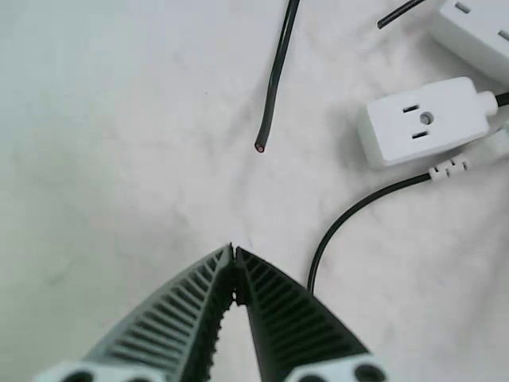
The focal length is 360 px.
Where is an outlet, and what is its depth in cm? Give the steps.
Position in the image: (406, 126)
Opposite edges: (419, 88), (438, 153)
Span in pixels = √((438 − 419)² + (153 − 88)²) = 68 px
Actual span ≈ 2.9 cm
Depth = focal length × actual span ÷ span in pixels = 360 × 2.9 ÷ 68 = 15.4 cm
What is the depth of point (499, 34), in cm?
15.2
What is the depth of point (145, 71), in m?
0.196
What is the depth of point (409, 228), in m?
0.167
